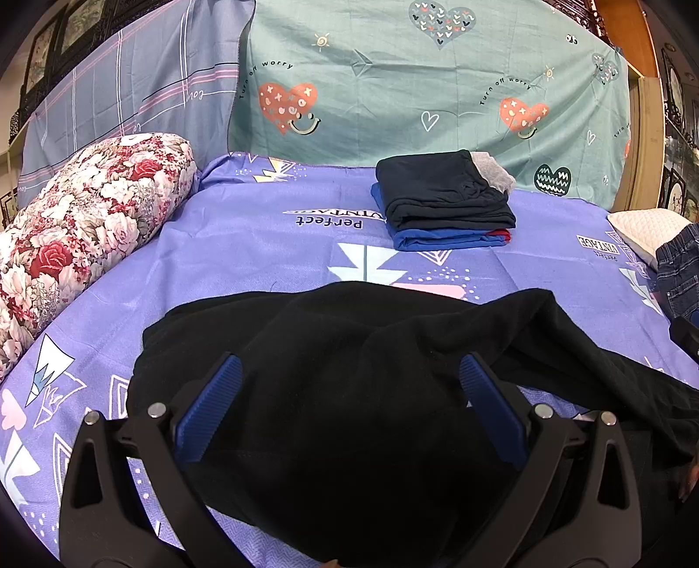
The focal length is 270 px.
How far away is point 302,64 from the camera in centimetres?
46.2

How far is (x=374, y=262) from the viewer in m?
0.349

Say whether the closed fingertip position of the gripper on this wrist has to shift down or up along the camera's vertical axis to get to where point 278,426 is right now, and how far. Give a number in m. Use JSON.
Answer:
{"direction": "down", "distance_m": 0.042}

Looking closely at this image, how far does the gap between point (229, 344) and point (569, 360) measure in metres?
0.243

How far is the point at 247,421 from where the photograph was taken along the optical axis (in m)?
0.121

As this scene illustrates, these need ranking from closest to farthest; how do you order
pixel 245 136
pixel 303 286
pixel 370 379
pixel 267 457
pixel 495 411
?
1. pixel 495 411
2. pixel 267 457
3. pixel 370 379
4. pixel 303 286
5. pixel 245 136

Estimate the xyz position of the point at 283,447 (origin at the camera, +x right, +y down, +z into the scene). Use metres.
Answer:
(-0.034, 0.086, 0.114)

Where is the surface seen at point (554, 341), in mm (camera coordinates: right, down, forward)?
(137, 42, 137)

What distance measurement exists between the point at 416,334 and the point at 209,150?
0.626 meters

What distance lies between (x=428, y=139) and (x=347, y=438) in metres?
0.619

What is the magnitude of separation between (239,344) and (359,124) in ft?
1.812

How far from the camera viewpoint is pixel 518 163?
54.3 cm

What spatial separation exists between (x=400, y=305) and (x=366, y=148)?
49.5cm

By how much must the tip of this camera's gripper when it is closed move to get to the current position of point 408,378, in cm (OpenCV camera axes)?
(3.3, 2.0, 0.9)

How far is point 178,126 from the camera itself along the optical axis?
1.701 ft

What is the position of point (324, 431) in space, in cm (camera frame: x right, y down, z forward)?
(-1.3, 7.9, 12.1)

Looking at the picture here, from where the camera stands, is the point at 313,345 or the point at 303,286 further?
the point at 303,286

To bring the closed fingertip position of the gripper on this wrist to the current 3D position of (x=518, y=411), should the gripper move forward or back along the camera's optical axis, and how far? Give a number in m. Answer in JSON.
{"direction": "back", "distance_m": 0.063}

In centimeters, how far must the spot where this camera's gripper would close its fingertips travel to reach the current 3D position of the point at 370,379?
2.7

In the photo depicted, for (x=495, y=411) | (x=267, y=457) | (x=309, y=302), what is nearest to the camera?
(x=495, y=411)

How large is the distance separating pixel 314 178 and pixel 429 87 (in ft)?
1.131

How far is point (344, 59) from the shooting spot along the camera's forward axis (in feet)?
1.491

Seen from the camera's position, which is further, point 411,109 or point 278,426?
point 411,109

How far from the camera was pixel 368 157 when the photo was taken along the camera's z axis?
592mm

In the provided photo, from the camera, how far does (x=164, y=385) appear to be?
138mm

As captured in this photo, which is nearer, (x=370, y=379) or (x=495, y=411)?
(x=495, y=411)

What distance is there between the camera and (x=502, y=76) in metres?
0.436
